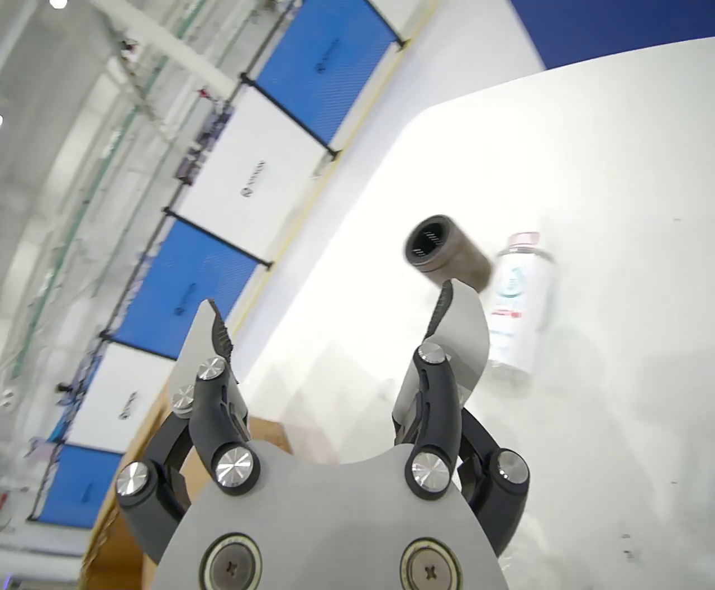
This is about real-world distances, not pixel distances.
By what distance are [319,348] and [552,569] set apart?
33.6 cm

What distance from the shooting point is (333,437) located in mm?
318

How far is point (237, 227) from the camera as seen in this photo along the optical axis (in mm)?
2804

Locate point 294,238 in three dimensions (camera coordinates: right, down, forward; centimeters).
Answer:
(-50.3, -55.4, 300.7)

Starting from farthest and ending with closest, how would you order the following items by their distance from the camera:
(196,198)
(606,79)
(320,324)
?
(196,198) → (320,324) → (606,79)

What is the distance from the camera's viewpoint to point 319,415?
0.354 m

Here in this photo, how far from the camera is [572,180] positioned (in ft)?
0.718

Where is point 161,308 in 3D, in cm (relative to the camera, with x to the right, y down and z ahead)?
(-179.8, 19.6, 276.6)

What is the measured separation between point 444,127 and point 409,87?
2398 millimetres

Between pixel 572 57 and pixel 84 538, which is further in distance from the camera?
pixel 84 538

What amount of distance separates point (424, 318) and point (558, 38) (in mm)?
682

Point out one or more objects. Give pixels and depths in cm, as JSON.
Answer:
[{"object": "dark brown cylinder", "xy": [447, 255], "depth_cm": 21.8}, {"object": "pink cap", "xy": [524, 239], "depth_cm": 19.7}]

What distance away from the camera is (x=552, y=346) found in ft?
0.600

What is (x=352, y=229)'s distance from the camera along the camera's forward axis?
505mm

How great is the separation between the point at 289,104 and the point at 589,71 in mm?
2821

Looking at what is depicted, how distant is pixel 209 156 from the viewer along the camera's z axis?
8.183 feet

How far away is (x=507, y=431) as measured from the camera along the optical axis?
7.20 inches

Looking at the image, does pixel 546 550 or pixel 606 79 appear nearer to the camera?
pixel 546 550
